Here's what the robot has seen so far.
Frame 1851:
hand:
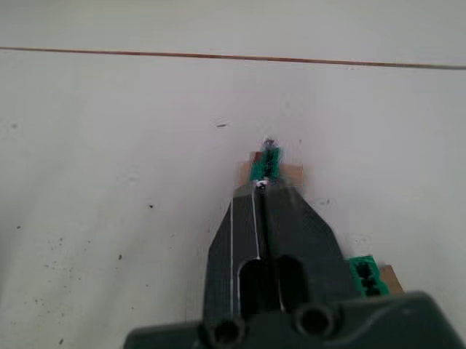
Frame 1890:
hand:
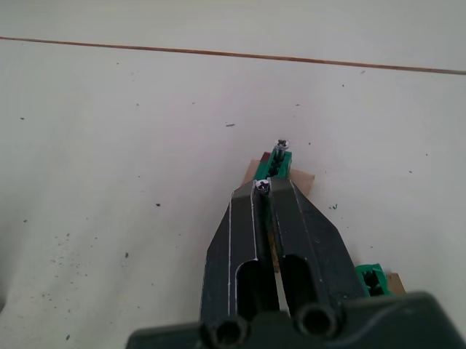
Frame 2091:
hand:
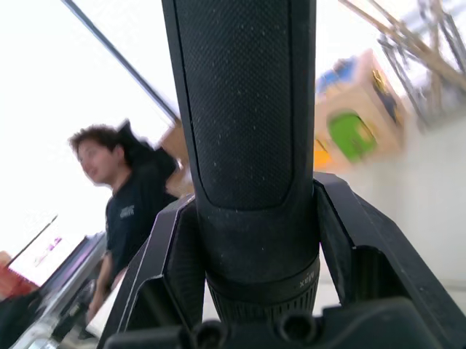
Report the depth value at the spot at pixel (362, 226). Looks like 63 mm.
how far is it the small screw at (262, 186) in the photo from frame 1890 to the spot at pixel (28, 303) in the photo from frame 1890 Somewhere around 86 mm.
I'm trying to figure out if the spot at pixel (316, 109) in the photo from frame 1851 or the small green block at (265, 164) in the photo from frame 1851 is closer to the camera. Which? The small green block at (265, 164) in the photo from frame 1851 is closer.
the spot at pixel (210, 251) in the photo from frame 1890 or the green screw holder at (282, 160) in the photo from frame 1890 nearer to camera It's the spot at pixel (210, 251) in the photo from frame 1890.
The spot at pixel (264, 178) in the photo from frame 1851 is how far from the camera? Approximately 91 mm.
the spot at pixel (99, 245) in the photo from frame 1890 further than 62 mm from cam yes
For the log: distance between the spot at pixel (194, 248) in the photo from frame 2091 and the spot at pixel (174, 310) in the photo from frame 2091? My estimate is 20 mm.
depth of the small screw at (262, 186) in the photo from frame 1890 Roughly 88 mm from the viewpoint.
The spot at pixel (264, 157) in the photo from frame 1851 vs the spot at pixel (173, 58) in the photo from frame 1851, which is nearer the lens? The spot at pixel (264, 157) in the photo from frame 1851, by the look of it.
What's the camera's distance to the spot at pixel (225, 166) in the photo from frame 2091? It's 66 mm away.
